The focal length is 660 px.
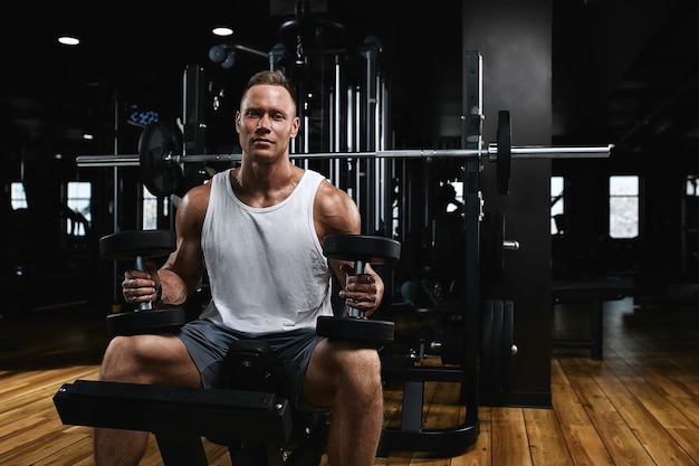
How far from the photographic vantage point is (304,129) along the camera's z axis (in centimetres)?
340

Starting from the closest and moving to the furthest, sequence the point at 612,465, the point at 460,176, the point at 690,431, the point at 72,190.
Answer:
the point at 612,465
the point at 690,431
the point at 460,176
the point at 72,190

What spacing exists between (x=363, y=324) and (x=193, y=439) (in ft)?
1.43

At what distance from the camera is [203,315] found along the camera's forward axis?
177 cm

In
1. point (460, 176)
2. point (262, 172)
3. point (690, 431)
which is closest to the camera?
point (262, 172)

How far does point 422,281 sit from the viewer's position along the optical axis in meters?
3.81

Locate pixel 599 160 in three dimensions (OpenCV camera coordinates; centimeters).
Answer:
(475, -138, 1255)

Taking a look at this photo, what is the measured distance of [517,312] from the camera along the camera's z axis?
3070mm

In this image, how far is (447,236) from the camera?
2930 millimetres

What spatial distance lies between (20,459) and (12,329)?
11.7 ft

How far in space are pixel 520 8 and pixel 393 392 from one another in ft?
6.39

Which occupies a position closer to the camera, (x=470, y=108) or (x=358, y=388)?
(x=358, y=388)

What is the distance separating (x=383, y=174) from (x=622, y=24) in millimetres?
2918

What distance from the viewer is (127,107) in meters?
7.30

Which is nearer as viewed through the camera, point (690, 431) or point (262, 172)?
point (262, 172)

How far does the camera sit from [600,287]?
4.18 metres

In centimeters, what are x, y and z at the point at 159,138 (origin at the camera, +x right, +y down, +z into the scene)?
(-69, -34, 238)

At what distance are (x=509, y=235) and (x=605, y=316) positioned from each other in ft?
14.4

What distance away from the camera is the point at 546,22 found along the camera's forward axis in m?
3.01

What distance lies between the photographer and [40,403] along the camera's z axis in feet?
9.70

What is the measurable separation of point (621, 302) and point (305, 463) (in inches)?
303

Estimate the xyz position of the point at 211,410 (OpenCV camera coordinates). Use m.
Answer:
(-0.26, 0.33, 1.24)

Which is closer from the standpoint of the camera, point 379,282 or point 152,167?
point 379,282
